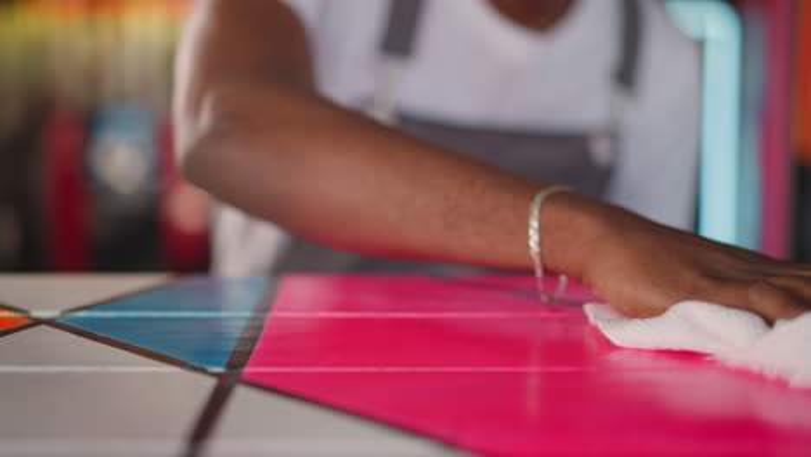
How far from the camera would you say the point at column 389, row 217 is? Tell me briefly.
Approximately 33.4in.
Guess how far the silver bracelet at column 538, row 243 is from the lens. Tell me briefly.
Roughly 30.0in from the viewpoint.
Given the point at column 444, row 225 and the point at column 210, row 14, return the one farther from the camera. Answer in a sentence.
The point at column 210, row 14 is further away.
